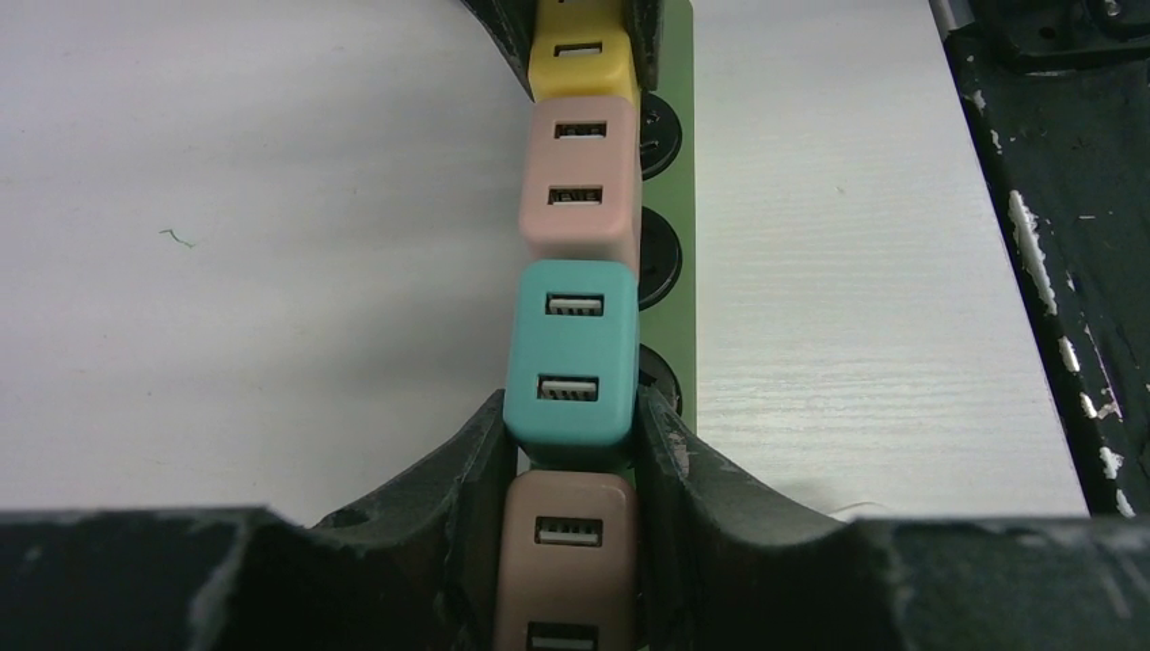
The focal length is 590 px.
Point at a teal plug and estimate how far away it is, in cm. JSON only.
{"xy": [572, 369], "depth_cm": 11.8}
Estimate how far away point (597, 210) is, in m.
0.130
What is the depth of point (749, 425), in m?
0.187
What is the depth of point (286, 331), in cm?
21.0
